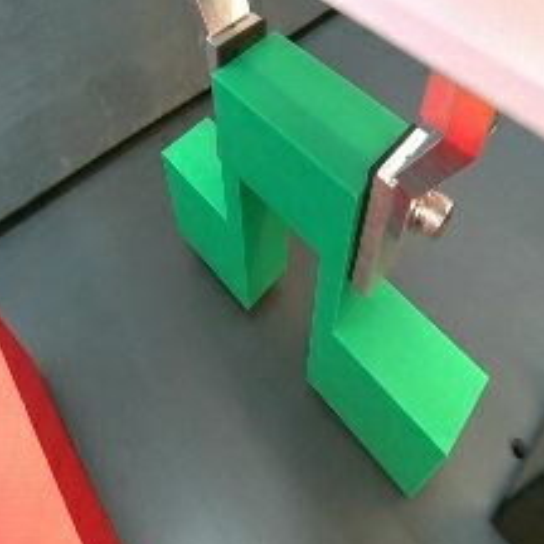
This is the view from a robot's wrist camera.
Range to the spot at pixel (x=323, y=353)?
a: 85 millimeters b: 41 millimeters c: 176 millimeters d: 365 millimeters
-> c
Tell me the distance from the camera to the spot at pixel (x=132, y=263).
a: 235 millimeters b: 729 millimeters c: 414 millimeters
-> a
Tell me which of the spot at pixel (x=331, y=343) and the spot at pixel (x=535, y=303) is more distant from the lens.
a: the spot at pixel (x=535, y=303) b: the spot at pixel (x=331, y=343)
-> a
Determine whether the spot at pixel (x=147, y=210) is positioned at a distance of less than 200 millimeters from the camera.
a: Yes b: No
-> b
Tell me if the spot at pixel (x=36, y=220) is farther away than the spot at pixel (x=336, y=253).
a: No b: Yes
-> b
